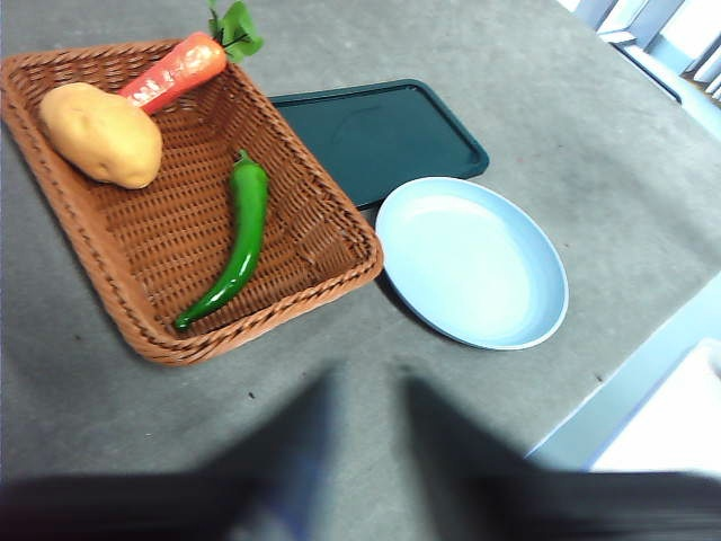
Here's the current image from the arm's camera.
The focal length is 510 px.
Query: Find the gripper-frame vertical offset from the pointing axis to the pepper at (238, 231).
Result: Shift 4.0 cm down.
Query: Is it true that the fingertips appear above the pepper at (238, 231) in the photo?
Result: No.
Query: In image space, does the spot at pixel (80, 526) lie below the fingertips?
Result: Yes.
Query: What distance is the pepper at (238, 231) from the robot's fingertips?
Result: The pepper at (238, 231) is 30.2 cm away.
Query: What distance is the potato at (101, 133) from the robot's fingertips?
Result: The potato at (101, 133) is 33.6 cm away.
